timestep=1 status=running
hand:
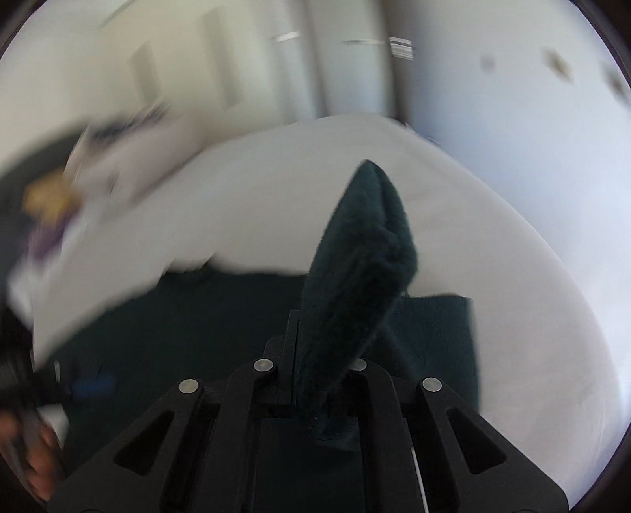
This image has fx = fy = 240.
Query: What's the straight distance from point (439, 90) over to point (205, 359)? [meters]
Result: approx. 1.731m
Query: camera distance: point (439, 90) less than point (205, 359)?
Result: no
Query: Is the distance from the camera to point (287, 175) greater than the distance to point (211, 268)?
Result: yes
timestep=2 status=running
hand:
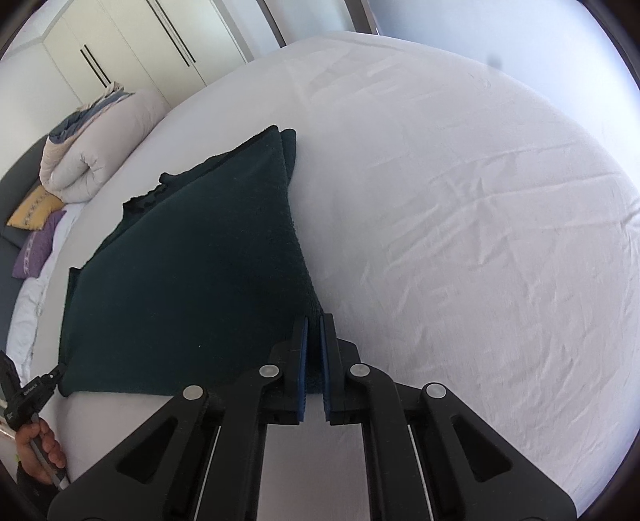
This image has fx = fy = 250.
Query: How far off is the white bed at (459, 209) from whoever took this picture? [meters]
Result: approx. 0.129m
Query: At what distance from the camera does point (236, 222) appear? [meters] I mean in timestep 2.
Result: approx. 0.173m
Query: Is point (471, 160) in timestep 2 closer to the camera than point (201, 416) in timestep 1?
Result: no
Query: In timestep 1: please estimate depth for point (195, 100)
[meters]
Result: approx. 1.672m
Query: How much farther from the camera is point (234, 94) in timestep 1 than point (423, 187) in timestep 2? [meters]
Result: 1.526m
